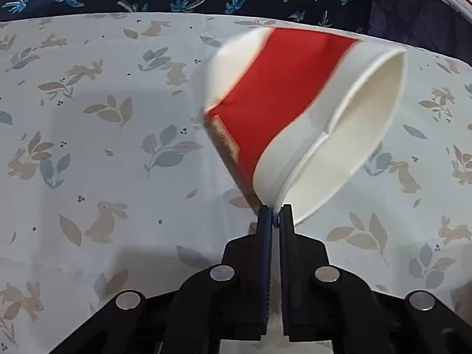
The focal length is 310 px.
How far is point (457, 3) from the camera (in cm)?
34.8
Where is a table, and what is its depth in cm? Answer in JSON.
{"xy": [26, 159], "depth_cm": 13.5}
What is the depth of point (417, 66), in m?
0.253
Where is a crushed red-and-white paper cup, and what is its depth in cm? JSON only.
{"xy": [299, 120], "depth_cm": 11.7}
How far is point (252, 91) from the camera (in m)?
0.141
